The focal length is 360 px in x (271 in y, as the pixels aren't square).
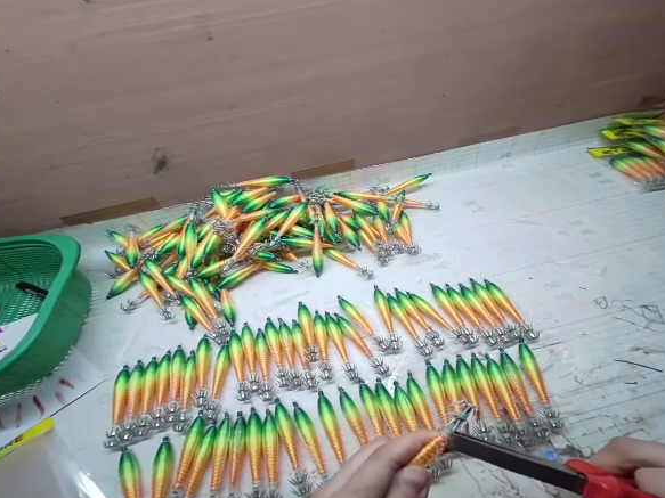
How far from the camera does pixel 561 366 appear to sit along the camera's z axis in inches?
12.36

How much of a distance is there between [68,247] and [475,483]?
530 millimetres

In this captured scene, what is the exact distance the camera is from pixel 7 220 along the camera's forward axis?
492 mm

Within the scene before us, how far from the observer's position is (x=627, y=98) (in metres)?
0.520

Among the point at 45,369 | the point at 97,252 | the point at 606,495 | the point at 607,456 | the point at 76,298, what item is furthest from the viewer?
the point at 97,252

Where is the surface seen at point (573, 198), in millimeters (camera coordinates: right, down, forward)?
(341, -92, 495)

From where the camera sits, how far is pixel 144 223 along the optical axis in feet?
1.711

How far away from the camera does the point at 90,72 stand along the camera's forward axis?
0.365 meters

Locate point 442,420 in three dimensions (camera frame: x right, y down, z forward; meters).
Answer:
(0.098, 0.203, 0.289)

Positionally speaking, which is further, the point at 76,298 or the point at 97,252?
the point at 97,252

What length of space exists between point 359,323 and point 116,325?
0.995 feet

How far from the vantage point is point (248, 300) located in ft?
1.457

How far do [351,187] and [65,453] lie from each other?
20.60 inches

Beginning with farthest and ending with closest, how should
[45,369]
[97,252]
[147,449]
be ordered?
1. [97,252]
2. [45,369]
3. [147,449]

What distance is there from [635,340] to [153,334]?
20.55 inches

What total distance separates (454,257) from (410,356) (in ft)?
0.580

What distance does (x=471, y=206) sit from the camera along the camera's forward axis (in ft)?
1.673

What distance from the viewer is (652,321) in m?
0.338

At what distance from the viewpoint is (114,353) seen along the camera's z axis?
0.417 metres

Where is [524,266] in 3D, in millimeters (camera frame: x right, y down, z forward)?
(232, 29, 414)

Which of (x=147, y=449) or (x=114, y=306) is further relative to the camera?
(x=114, y=306)

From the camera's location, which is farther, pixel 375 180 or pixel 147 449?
pixel 375 180

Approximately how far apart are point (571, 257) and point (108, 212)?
1.952 feet
